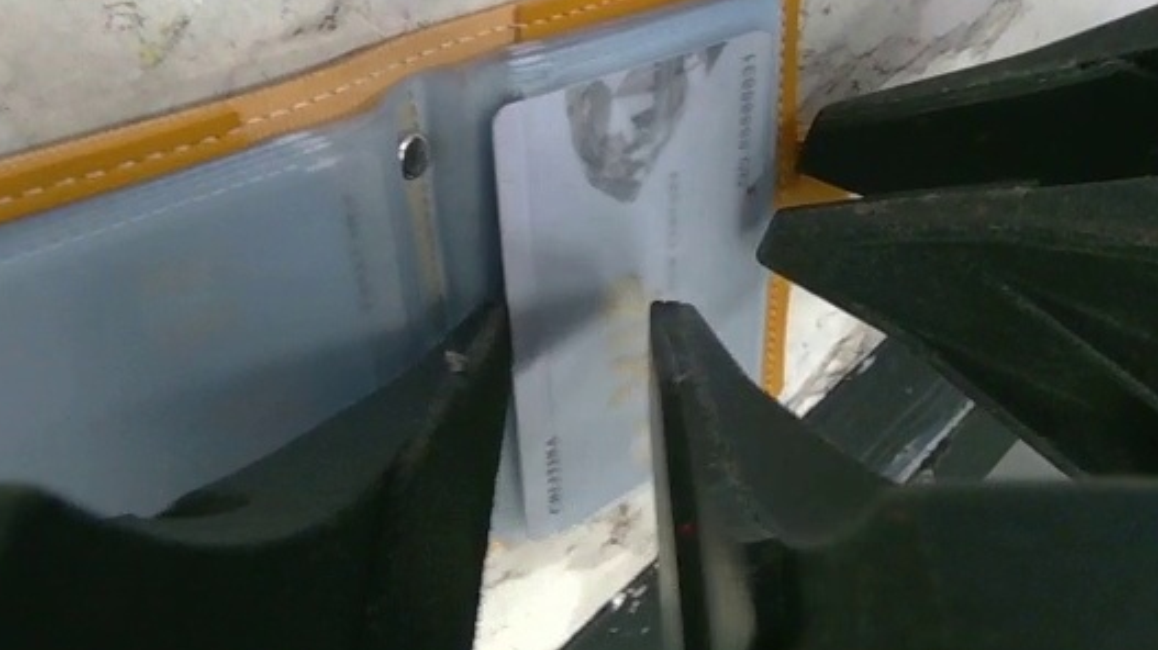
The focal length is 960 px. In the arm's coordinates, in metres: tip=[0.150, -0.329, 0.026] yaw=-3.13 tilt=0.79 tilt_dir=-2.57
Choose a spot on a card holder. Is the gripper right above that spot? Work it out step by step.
Card holder: pixel (69, 306)
Spot straight below the gripper: (560, 309)
Gap right in the picture: about -0.066 m
Gap up in the picture: about 0.028 m
Picture right, in the arm's axes = (cos(yaw), sin(yaw)) = (cos(-3.13), sin(-3.13)) = (-1.000, -0.012)
Picture up, in the arm's axes = (-sin(yaw), cos(yaw)) = (0.012, -1.000)
Move = gap right * picture right + gap up * picture up = -0.066 * (-1.000, -0.012) + 0.028 * (0.012, -1.000) = (0.066, -0.027) m
Target = tip + move = (0.150, -0.329) + (0.066, -0.027) = (0.216, -0.356) m
Distance to move = sqrt(0.066^2 + (-0.027)^2) = 0.071 m
Lined up (within 0.02 m)? 0.071 >= 0.02, so no
